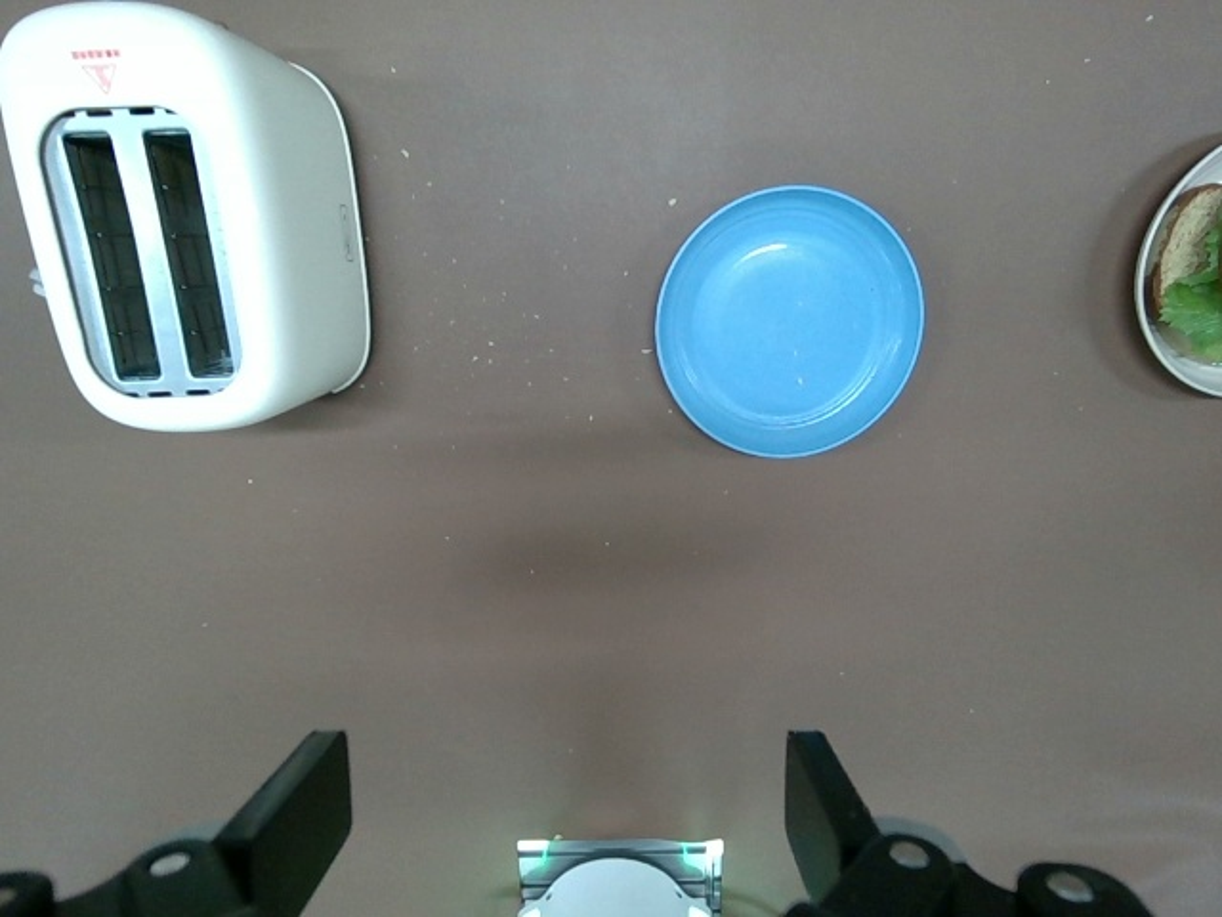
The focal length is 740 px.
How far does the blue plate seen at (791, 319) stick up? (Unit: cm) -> 2 centimeters.
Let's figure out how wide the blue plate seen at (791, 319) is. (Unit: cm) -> 20 centimeters.
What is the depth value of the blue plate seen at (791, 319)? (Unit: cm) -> 56 centimeters.
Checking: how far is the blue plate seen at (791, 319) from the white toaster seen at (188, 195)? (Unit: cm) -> 41 centimeters.
